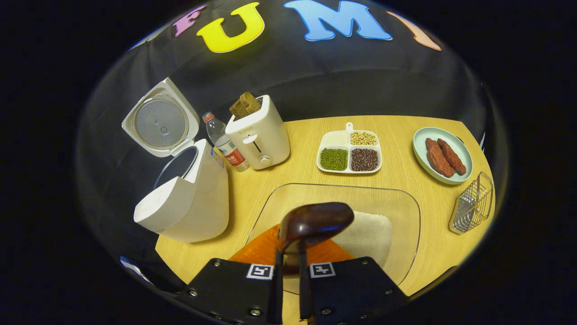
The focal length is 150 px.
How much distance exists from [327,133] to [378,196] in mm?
249

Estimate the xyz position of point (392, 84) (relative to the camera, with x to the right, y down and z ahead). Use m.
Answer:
(0.377, -0.335, 0.345)

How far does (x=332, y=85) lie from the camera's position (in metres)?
0.431

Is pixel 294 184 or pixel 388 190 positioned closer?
pixel 388 190

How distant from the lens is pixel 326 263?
6.8 centimetres

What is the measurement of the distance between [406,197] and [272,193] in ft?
0.965

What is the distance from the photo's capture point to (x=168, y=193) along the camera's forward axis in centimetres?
14.5

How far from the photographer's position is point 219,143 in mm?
328

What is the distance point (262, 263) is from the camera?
74mm

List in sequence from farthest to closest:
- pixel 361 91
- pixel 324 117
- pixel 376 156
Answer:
pixel 324 117
pixel 361 91
pixel 376 156

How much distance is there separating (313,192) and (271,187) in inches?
4.13

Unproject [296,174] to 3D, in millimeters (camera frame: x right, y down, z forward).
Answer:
(15, 25, 348)

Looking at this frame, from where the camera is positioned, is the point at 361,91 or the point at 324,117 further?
the point at 324,117

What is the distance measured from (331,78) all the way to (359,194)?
0.437 metres

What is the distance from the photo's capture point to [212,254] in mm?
240

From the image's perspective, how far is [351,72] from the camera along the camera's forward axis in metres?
0.371

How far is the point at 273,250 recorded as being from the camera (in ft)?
0.299
